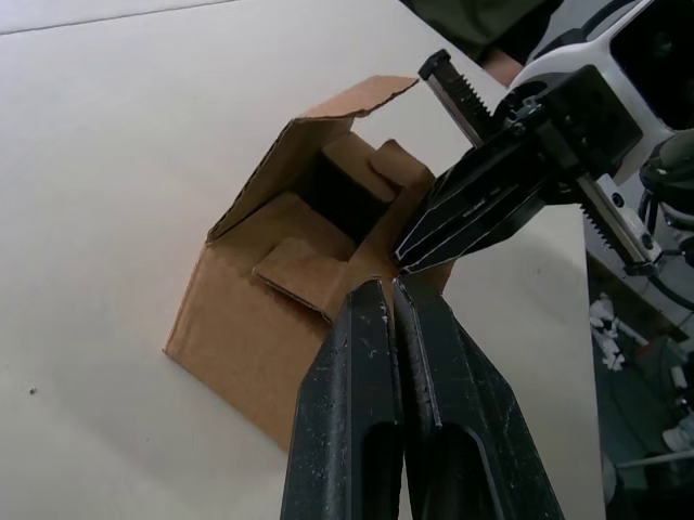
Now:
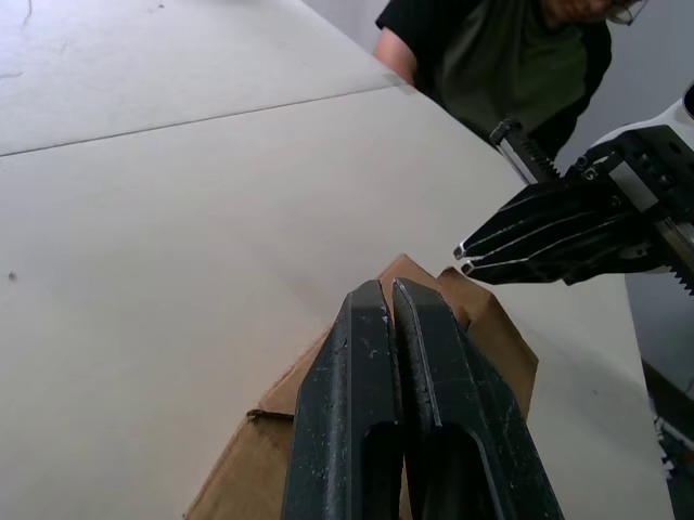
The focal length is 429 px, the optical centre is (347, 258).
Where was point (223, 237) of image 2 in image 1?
[181, 133]
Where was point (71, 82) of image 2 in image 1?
out of view
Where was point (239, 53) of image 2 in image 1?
out of view
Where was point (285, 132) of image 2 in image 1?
[239, 31]
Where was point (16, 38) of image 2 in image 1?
out of view
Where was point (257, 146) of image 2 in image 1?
[210, 45]
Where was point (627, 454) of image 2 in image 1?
[562, 322]
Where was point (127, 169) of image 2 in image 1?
[75, 66]
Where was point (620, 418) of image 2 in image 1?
[560, 294]
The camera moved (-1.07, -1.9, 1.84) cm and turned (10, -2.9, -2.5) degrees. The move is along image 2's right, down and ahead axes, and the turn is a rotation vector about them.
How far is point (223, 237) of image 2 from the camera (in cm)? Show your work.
Same point in image 1: (181, 133)
Lens distortion: small
Corrected for the turn = (181, 133) rotated by (-10, 2.9, 2.5) degrees = (215, 206)
Parallax in y = 206 - 237 = -31 px
Pixels from centre = 206 - 258 = -52 px
Depth = (focal length * move down - pixels from centre * move ahead) / parallax = (429 * (-1.9) - (-52) * 1.84) / (-31) = (-815.1 - (-95.68)) / (-31) = -719.42 / (-31) = 23.2 cm
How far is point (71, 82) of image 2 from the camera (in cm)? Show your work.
Same point in image 1: out of view, so can't triangulate
Depth: about 25.9 cm
